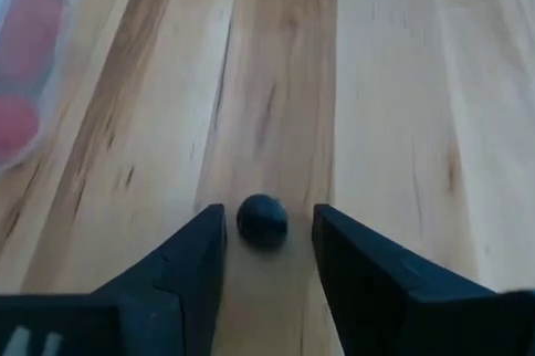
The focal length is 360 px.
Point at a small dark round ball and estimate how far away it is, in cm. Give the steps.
Location: (262, 219)
Edge pixels: (261, 195), (261, 250)
Apparent size = 250 - 195 = 55 px
True size: about 1.7 cm
Distance = focal length * true size / apparent size = 360 * 1.7 / 55 = 11.1 cm
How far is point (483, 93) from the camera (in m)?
0.15
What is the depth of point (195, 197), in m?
0.12
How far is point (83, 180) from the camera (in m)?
0.12
